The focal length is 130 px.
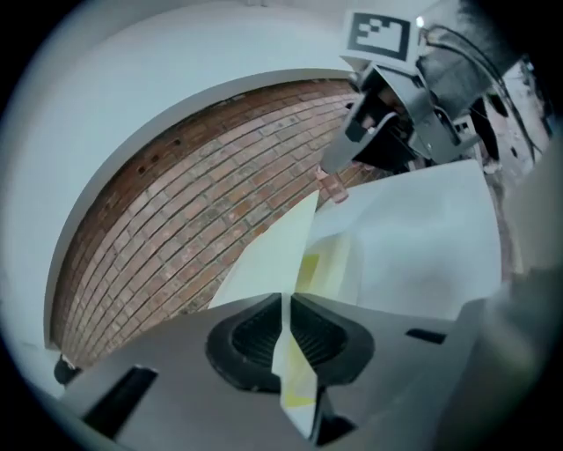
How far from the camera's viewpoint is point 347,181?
0.693 metres

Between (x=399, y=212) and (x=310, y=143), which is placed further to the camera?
(x=310, y=143)

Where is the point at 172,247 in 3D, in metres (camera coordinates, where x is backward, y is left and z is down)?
(-0.427, 0.432, 0.086)

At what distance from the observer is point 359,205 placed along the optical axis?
1.358ft

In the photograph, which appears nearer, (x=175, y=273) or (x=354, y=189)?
(x=175, y=273)

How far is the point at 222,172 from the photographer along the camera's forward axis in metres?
0.486

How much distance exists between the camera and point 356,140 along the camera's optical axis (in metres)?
0.110

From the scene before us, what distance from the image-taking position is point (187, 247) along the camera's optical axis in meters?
0.448

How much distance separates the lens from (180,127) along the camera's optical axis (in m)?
0.406

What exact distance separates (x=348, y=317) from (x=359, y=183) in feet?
2.778

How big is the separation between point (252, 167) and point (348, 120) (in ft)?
1.604

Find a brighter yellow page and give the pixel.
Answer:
[308,266]

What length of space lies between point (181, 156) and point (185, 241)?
1.138 feet

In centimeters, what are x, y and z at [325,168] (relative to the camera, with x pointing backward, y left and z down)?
(-16.1, -5.5, -7.4)

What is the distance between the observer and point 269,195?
1.826 ft

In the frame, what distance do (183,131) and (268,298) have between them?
69.4 centimetres

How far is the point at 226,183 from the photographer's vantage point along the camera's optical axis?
1.622 feet
